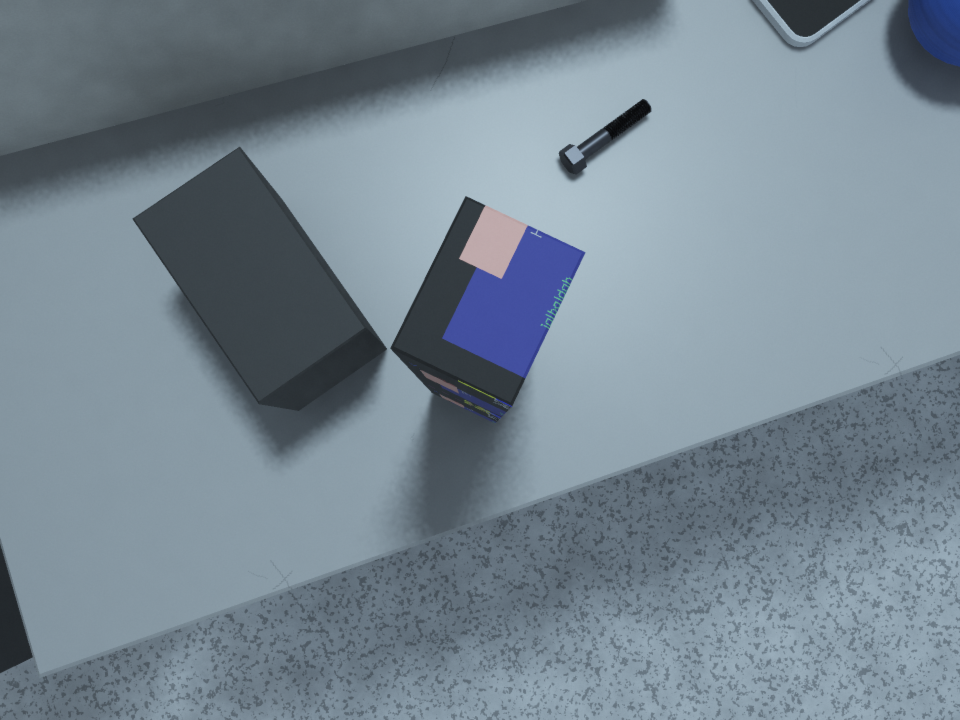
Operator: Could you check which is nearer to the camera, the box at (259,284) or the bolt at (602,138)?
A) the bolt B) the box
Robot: B)
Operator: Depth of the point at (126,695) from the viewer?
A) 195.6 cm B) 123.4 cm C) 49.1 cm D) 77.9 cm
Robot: B)
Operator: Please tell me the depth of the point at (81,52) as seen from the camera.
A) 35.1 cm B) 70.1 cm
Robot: A)
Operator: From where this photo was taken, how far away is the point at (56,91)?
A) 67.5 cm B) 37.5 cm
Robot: B)
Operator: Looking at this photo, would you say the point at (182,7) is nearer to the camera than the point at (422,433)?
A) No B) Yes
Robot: B)
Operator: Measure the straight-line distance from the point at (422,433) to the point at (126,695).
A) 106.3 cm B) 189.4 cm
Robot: A)
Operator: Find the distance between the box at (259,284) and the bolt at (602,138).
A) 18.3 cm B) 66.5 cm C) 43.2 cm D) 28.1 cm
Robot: A)
